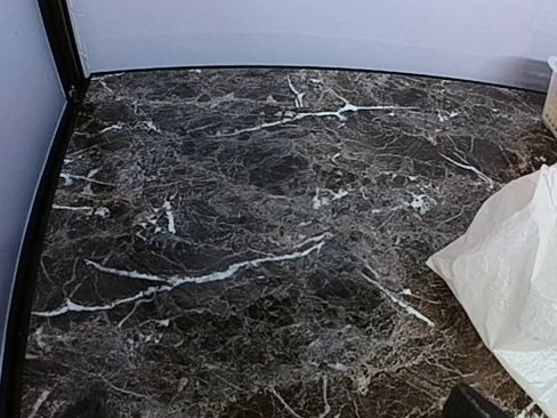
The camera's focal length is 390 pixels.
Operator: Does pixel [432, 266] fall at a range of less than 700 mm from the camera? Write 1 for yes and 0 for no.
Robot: 1
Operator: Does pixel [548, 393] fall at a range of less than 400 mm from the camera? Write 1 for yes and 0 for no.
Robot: 1
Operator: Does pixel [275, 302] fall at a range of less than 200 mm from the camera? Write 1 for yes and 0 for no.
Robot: 0
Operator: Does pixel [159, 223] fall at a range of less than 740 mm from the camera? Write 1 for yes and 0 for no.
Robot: 1
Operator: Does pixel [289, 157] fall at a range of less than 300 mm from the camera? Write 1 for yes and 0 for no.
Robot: 0
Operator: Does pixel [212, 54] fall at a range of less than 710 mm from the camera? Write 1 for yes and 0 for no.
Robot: 1
